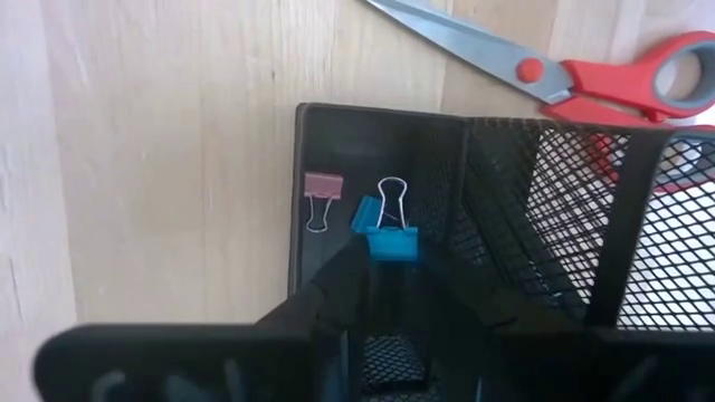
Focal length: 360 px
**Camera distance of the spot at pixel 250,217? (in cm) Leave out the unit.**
14.7

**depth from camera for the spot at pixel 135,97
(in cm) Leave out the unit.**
12.8

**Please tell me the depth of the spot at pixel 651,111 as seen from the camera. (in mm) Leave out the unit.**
168

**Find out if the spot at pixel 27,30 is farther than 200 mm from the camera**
No

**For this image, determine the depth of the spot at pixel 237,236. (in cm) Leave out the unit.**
14.8

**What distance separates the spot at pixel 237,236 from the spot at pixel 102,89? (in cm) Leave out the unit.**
7.0

